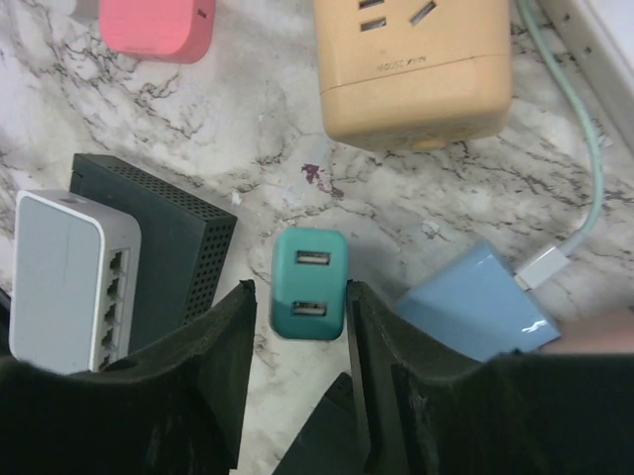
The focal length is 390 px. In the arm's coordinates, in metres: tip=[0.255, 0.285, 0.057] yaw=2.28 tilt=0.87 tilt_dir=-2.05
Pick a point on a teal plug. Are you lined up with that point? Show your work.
Teal plug: at (309, 276)
Going straight down, the gripper lands at: (304, 291)
Gap right in the image ~ 0.007 m
Gap up in the image ~ 0.008 m
Image right, in the arm's axes = (cos(yaw), sin(yaw)) = (cos(2.28), sin(2.28)) = (-0.651, 0.759)
Image up, in the arm's axes = (-sin(yaw), cos(yaw)) = (-0.759, -0.651)
Move = gap right * image right + gap up * image up = 0.007 * (-0.651, 0.759) + 0.008 * (-0.759, -0.651) = (-0.011, 0.000) m
New position = tip + move = (0.255, 0.285) + (-0.011, 0.000) = (0.244, 0.285) m
Length of the move = sqrt((-0.011)**2 + 0.000**2) = 0.011 m
Lined up (within 0.02 m)? 0.011 < 0.02, so yes
